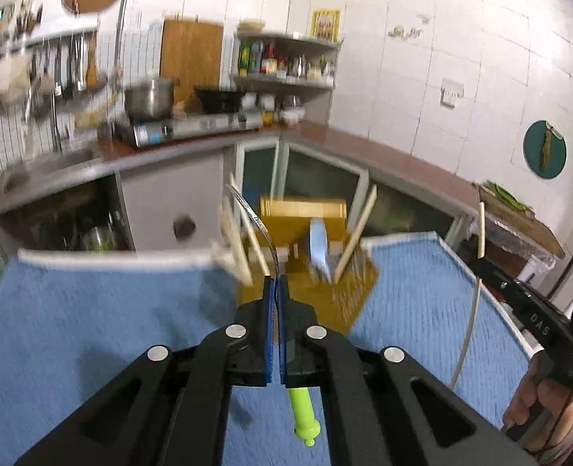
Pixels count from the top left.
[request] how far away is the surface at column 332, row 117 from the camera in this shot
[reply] 167.8 cm
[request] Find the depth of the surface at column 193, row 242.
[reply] 129.8 cm
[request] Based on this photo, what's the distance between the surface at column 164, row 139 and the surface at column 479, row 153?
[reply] 168.3 cm
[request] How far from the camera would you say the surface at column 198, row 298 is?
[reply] 34.6 cm
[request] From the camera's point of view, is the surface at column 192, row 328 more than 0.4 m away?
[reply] No
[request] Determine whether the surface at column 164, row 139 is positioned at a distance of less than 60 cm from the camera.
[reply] No
